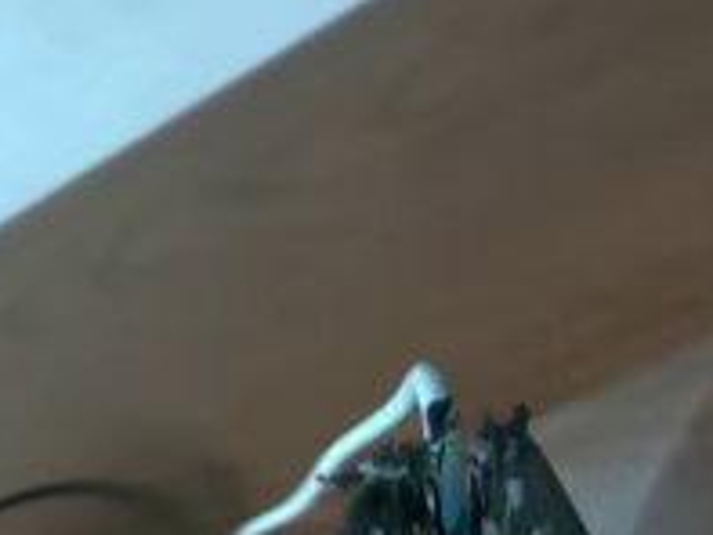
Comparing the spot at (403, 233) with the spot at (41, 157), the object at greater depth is the spot at (41, 157).
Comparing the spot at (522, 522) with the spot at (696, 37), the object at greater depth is the spot at (696, 37).
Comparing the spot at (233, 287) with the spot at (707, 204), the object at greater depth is the spot at (233, 287).
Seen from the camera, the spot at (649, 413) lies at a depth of 393 millimetres.
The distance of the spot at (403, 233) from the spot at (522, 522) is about 447 millimetres.
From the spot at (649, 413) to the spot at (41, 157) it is 511 millimetres.
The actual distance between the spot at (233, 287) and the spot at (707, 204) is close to 256 millimetres.
